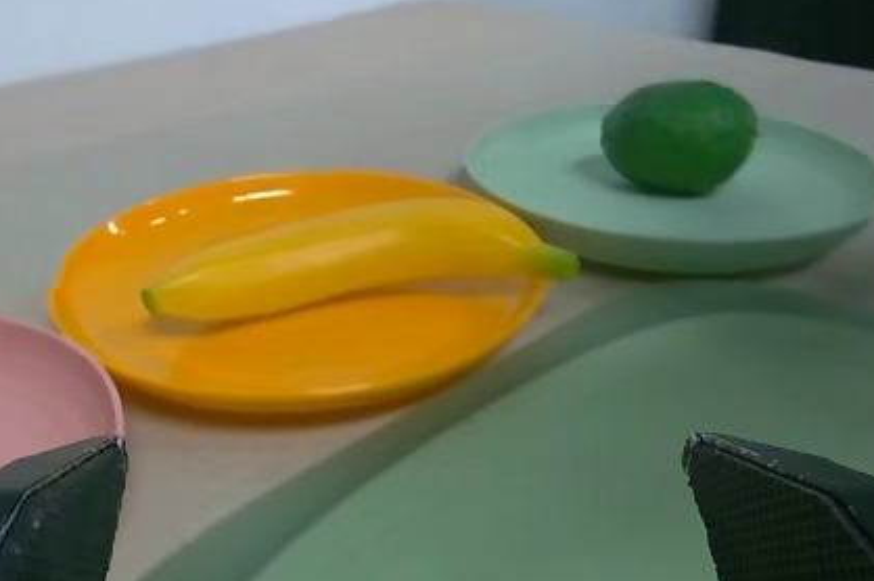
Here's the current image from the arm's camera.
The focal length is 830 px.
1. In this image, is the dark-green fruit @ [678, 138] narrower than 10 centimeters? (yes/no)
yes
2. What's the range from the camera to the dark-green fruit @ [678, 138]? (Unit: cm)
It's 37.7 centimeters away.
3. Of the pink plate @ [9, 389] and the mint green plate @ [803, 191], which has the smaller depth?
The pink plate, it seems.
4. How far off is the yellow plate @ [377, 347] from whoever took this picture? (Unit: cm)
Looks like 30.5 centimeters.
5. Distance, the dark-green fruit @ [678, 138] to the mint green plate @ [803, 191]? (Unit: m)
Roughly 0.081 meters in a straight line.
